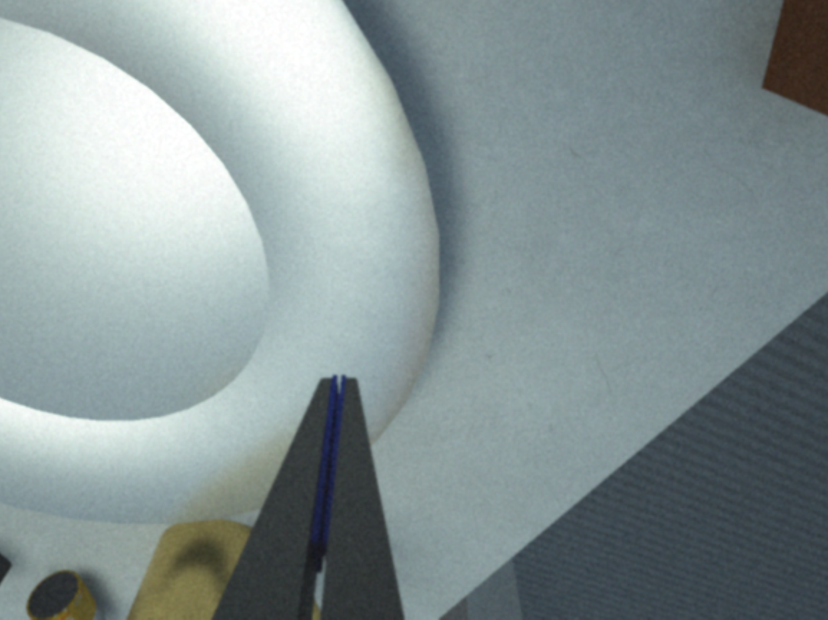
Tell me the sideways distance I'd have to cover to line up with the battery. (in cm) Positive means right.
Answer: -16.1
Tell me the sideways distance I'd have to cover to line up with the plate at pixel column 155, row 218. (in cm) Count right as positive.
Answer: -6.3
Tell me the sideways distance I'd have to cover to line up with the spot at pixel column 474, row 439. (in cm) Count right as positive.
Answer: 4.6
